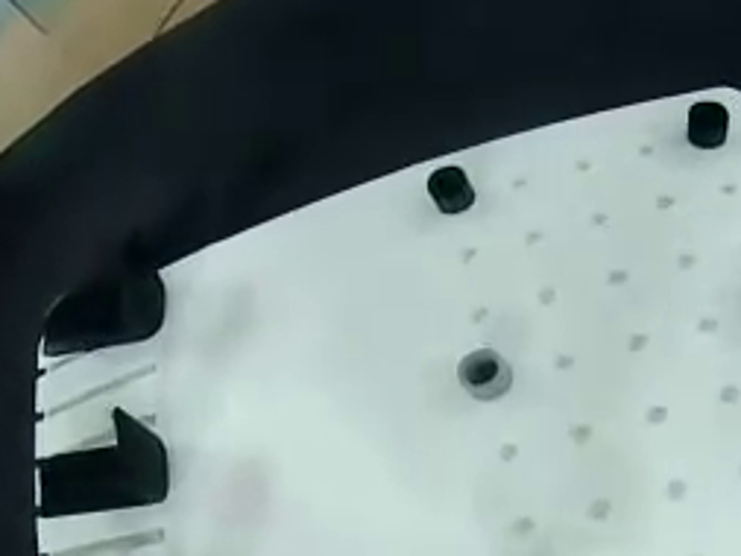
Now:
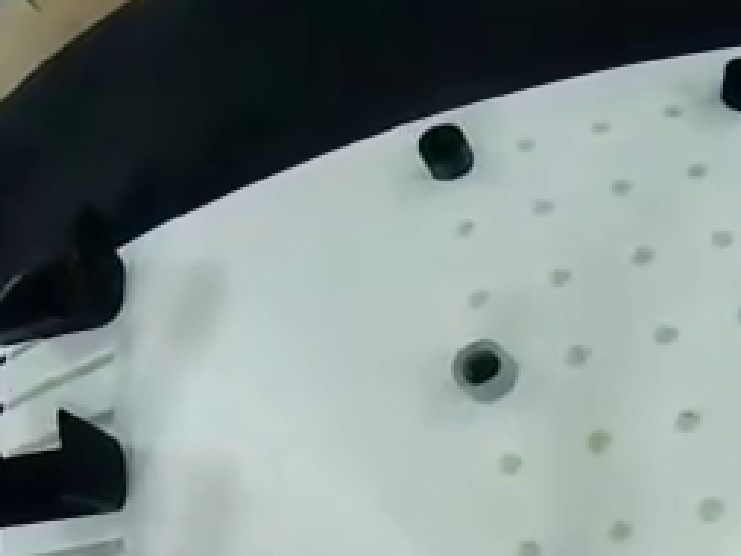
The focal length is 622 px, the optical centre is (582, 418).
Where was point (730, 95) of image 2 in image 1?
[694, 134]
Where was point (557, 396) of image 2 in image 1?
[546, 395]
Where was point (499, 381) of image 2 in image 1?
[497, 383]
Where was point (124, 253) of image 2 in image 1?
[165, 274]
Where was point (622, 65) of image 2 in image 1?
[602, 109]
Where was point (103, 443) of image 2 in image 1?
[150, 441]
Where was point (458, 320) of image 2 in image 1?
[461, 332]
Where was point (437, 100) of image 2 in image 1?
[444, 141]
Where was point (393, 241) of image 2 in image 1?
[407, 266]
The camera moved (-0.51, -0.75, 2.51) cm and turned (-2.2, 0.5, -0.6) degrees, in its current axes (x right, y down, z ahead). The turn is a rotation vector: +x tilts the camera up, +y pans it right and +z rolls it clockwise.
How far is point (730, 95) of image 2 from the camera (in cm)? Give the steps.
In image 1: (694, 134)
Lens distortion: too large to triangulate
Estimated depth ≈ 14.2 cm
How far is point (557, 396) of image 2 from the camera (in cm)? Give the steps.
In image 1: (546, 395)
Lens distortion: small
With the camera's turn undone = (546, 395) rotated by (2.2, -0.5, 0.6) degrees = (541, 371)
Disparity in y = 371 − 396 = -25 px
Pixels from centre = 371 − 418 = -47 px
Depth = (focal length × move down − pixels from centre × move ahead) / disparity = (622 × (-0.75) − (-47) × 2.51) / (-25) = (-466.5 − (-117.97)) / (-25) = -348.53 / (-25) = 13.9 cm
